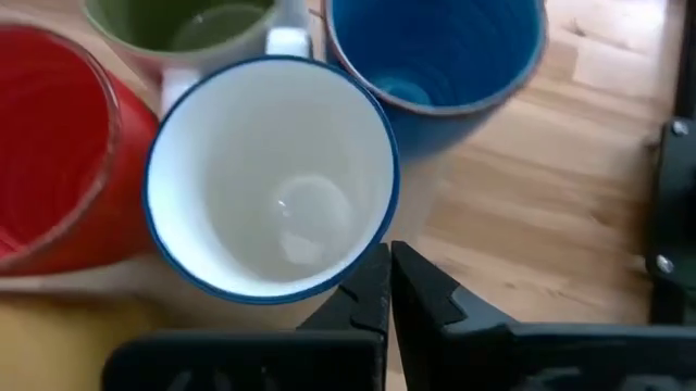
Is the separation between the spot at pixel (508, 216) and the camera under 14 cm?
No
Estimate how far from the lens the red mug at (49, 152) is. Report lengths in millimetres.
About 171 mm
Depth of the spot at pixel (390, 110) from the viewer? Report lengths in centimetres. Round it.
About 13 cm
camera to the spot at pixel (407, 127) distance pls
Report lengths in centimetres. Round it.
About 14 cm
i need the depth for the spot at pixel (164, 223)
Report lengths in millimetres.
About 112 mm
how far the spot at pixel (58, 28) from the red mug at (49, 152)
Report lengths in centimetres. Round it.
About 19 cm
